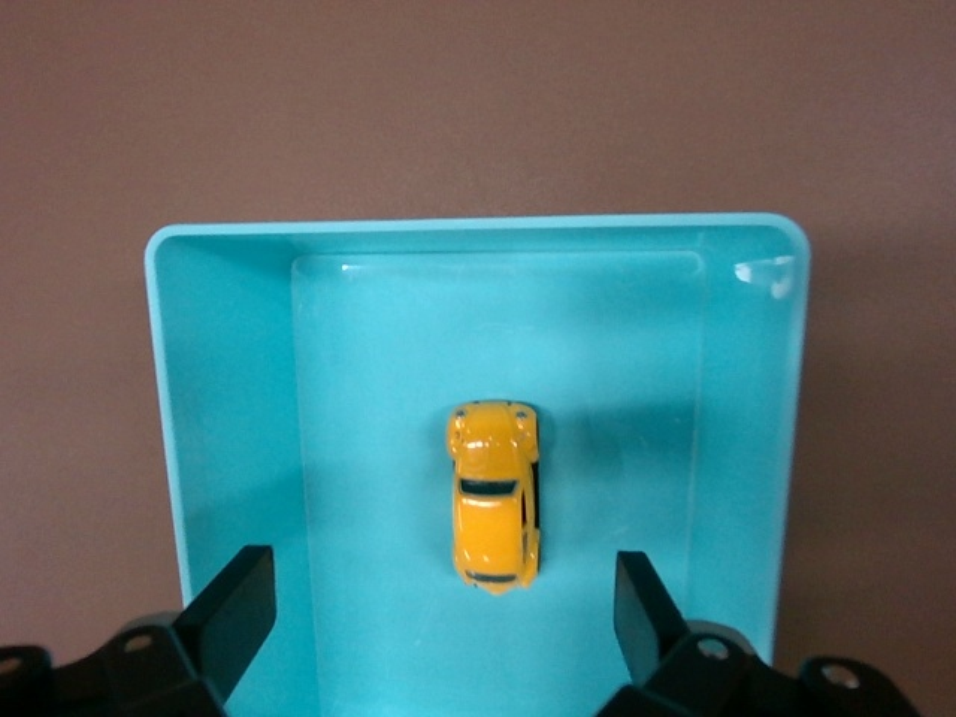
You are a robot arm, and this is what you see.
Determine whether the car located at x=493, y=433 is positioned to the right of the gripper in the frame.
1. No
2. Yes
2
Using the camera on my hand, how far up or down is the car from where I point?
Up by 1.6 cm.
